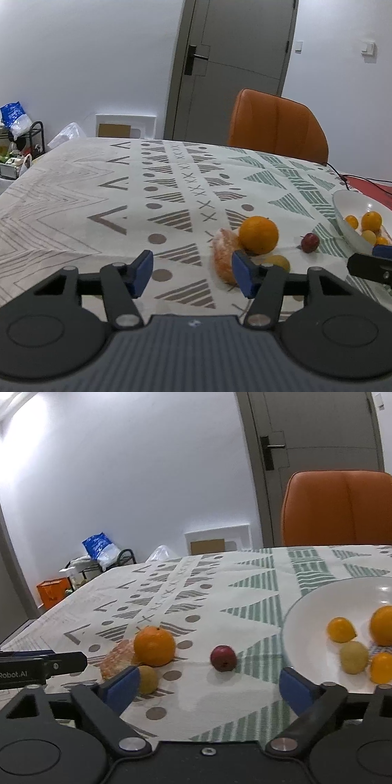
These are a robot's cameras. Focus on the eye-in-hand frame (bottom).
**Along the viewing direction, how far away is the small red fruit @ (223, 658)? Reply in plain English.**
Relative to the camera, the small red fruit @ (223, 658) sits at a depth of 22.3 centimetres.

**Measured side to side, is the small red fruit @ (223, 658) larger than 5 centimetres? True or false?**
False.

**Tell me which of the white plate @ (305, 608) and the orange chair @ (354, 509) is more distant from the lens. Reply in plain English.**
In this photo, of the white plate @ (305, 608) and the orange chair @ (354, 509), the more distant one is the orange chair.

